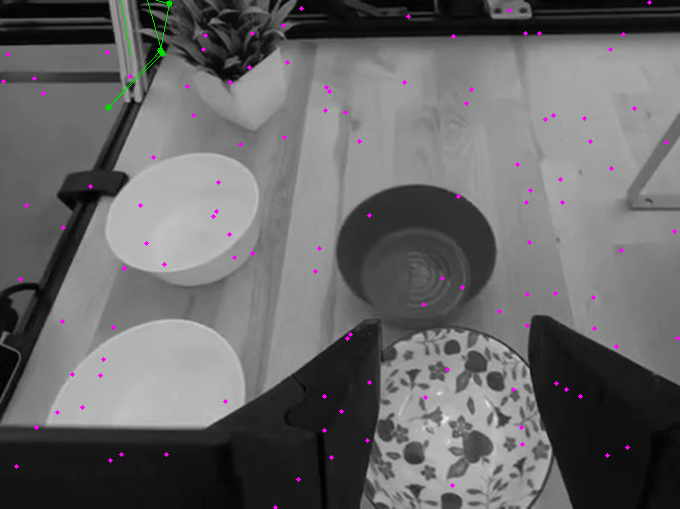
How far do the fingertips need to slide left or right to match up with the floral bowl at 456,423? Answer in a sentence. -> The left/right displacement of the floral bowl at 456,423 relative to the tool tip is 2.3 cm to the right.
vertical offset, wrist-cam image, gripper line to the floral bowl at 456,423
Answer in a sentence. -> According to the wrist camera, the floral bowl at 456,423 sits relative to the claw's center line at 15.6 cm down.
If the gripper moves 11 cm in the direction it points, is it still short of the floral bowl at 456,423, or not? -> yep
